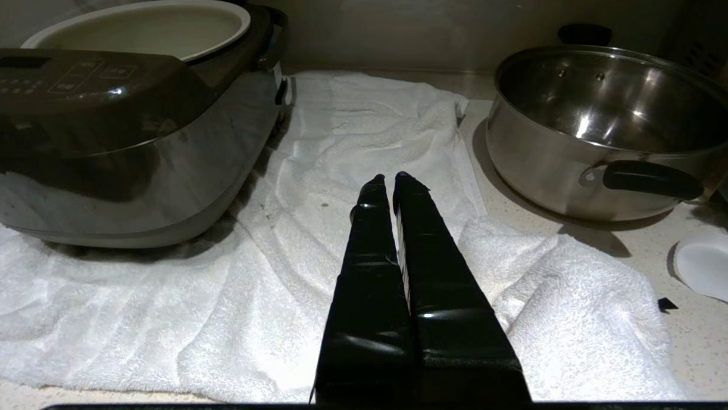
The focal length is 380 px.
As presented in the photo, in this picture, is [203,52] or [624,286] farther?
[203,52]

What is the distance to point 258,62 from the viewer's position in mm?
422

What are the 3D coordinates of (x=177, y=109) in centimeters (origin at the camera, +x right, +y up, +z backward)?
(-15.0, 7.7, -30.9)

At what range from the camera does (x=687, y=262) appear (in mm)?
406

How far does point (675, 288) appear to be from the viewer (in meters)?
0.39

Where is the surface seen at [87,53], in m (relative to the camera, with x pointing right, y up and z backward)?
(-0.220, 0.120, -0.305)

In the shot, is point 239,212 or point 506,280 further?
point 239,212

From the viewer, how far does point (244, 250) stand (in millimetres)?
400

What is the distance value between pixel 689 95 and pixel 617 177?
0.816 feet

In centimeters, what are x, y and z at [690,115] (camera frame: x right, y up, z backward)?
(39.1, 10.7, -45.4)

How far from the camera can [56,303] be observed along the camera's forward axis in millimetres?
364

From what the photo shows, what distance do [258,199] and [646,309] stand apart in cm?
38.2

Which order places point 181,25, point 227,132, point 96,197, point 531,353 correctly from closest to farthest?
point 531,353
point 96,197
point 227,132
point 181,25

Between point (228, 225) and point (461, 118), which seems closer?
point (228, 225)

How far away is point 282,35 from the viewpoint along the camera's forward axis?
47.0 cm

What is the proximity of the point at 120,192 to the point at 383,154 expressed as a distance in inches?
12.20

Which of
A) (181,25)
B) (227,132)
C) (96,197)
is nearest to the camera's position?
(96,197)

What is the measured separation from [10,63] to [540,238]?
0.47 meters

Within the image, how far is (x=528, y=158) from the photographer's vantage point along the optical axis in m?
0.42

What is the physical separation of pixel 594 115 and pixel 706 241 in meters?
0.20

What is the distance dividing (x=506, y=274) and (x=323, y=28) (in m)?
0.50

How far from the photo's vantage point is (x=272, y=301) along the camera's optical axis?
0.36m

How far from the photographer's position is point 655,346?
0.937 feet
